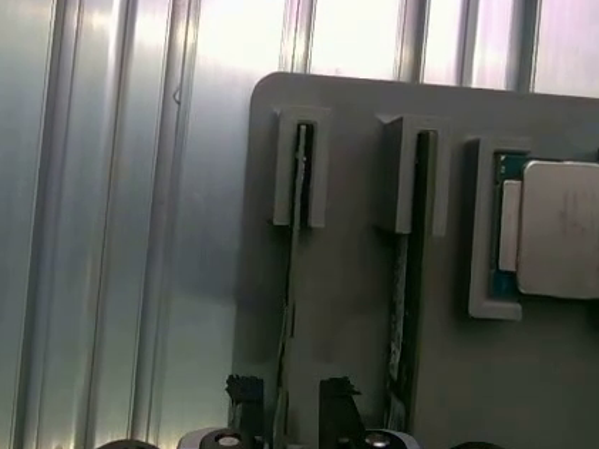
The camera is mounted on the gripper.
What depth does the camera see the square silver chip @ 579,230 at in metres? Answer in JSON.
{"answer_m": 0.182}

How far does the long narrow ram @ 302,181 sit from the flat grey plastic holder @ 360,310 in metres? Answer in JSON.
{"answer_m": 0.051}

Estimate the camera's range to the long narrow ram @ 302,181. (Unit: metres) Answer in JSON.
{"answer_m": 0.166}

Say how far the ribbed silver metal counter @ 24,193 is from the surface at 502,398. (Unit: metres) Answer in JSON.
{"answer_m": 0.177}

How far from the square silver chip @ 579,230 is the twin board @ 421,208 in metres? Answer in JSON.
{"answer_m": 0.056}

